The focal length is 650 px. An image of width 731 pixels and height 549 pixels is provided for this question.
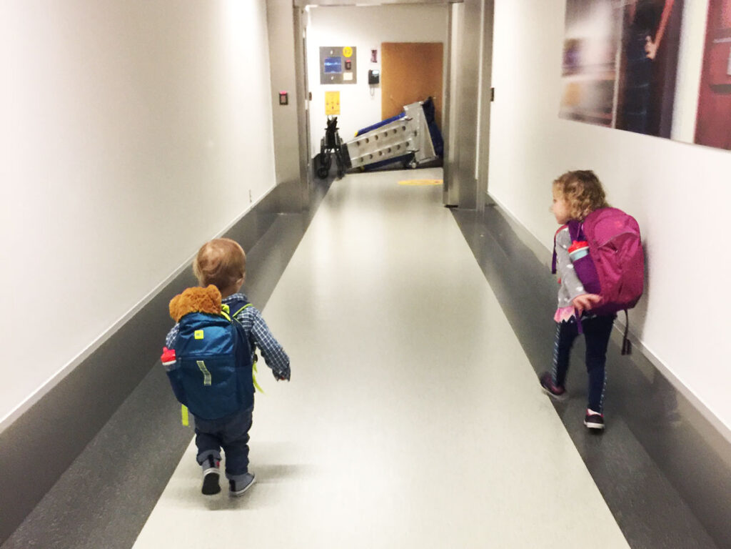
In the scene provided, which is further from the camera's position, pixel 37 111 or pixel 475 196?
pixel 475 196

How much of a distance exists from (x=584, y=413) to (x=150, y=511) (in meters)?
1.68

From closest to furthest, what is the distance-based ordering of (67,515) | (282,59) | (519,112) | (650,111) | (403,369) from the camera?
1. (67,515)
2. (650,111)
3. (403,369)
4. (519,112)
5. (282,59)

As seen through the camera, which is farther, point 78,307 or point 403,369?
point 403,369

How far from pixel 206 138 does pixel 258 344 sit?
281cm

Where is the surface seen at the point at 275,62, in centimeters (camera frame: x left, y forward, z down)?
(95, 679, -222)

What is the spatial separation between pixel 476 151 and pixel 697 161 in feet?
16.6

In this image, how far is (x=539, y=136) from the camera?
4398mm

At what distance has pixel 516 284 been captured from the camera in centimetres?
440

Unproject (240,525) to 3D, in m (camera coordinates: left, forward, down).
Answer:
(0.38, 1.99, 0.77)

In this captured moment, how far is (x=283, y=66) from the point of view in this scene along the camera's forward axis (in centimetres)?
679

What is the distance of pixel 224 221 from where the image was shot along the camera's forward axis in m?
4.93

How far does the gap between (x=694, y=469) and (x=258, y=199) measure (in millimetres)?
4862

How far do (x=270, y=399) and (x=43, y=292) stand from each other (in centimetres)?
103

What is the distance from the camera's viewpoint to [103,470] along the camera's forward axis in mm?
2256

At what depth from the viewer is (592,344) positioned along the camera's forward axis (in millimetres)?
2467

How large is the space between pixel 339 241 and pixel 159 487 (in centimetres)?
375

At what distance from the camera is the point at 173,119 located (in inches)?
146

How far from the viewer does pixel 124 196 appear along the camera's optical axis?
2.94 metres

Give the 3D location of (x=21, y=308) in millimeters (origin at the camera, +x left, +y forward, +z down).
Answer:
(1100, 2062, 108)

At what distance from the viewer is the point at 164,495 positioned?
2.14 metres

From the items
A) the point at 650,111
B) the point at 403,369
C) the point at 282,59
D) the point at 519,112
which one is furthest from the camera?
the point at 282,59
